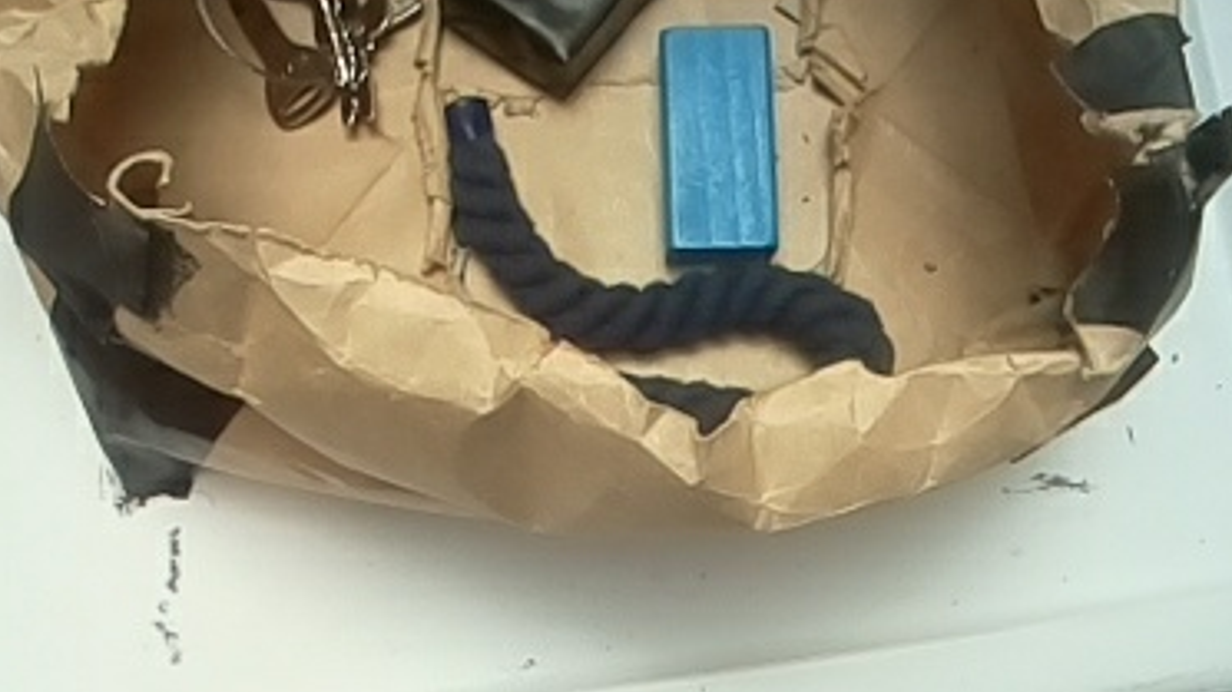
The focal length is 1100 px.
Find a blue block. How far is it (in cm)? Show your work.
Position in the image: (713, 67)
Edge pixels: (714, 26), (724, 261)
Size in the image = √((724 - 714)² + (261 - 26)²) = 235 px
Real size ≈ 6.5 cm
Depth = focal length × real size / size in the image = 1100 × 6.5 / 235 = 30.4 cm
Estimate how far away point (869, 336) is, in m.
0.284
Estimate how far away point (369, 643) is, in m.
0.290
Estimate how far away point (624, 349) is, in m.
0.290
